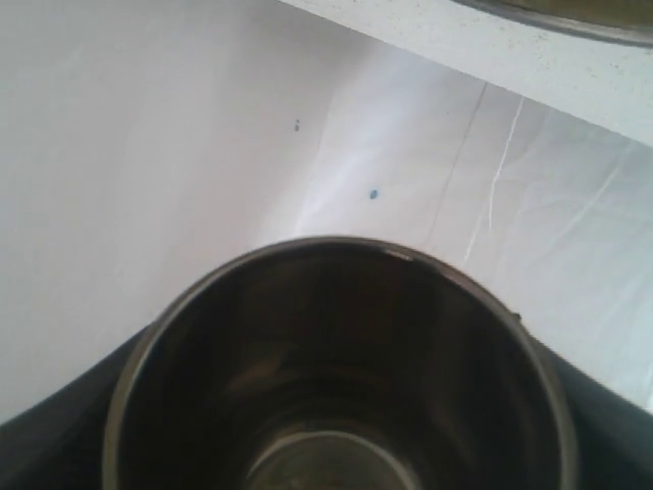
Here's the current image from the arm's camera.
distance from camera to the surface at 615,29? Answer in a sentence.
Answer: The surface at 615,29 has a depth from the camera of 6.3 inches.
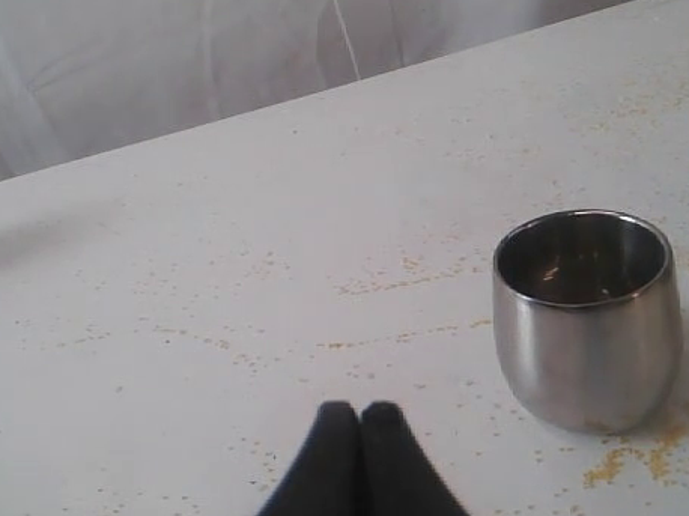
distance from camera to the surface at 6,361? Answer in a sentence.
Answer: The surface at 6,361 has a depth from the camera of 18.1 inches.
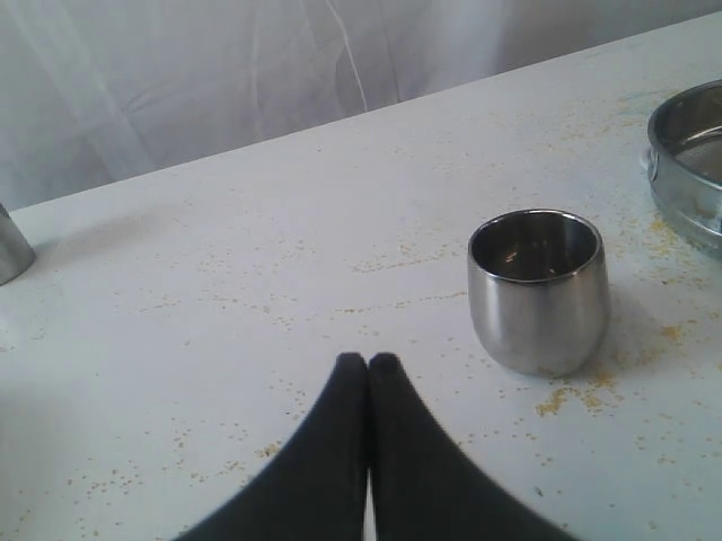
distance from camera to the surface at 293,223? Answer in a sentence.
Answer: The surface at 293,223 has a depth from the camera of 20.4 inches.
